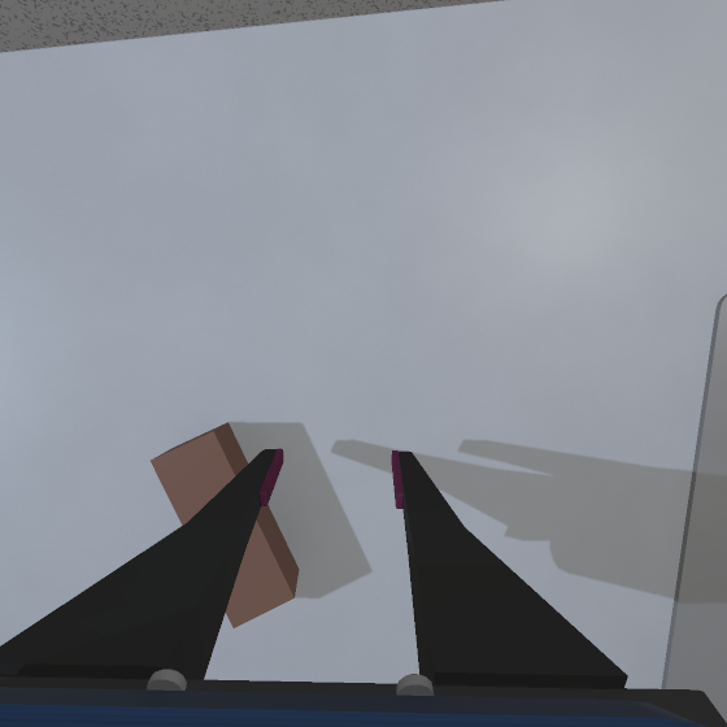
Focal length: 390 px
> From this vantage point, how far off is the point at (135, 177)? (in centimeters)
I'd estimate 14 centimeters.
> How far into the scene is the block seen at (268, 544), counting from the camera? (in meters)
About 0.13 meters from the camera.
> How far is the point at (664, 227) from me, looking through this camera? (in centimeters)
Maybe 16 centimeters.
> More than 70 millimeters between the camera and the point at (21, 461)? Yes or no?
Yes
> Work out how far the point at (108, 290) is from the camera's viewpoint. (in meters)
0.14 meters.
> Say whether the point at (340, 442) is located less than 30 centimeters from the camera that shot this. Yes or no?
Yes
